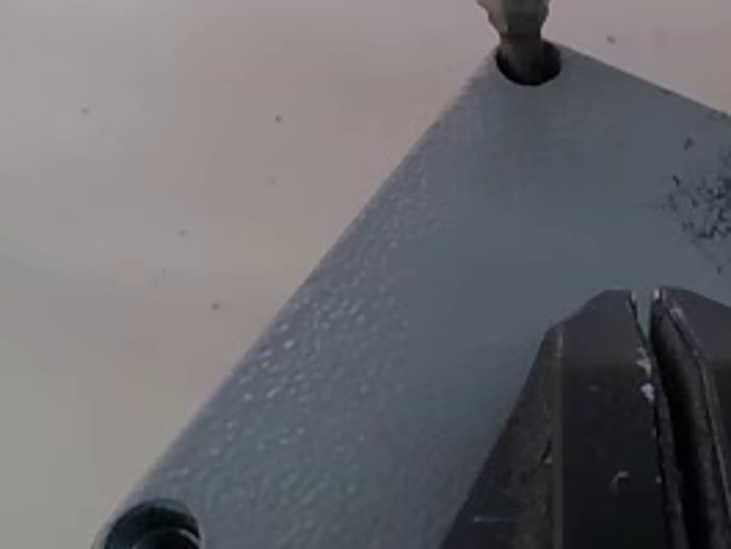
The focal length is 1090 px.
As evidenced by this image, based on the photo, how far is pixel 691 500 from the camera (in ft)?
0.234

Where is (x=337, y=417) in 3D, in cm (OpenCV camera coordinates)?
(-0.2, 1.3, 10.2)

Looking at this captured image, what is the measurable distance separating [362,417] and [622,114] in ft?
0.154

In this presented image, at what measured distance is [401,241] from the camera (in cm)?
11.3

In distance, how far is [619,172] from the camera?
0.383ft

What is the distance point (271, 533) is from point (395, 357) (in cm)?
2.0

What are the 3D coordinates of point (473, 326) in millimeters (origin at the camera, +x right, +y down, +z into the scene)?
(11, 5, 107)

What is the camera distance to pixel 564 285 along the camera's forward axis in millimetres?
109

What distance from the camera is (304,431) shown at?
10.2cm

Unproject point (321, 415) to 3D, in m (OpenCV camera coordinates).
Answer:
(-0.004, 0.013, 0.103)

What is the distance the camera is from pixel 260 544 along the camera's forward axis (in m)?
0.096

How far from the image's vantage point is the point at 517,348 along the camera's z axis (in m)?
0.106

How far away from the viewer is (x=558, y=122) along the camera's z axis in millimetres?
121

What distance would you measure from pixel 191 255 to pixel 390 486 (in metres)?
0.090

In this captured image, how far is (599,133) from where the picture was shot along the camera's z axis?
120mm
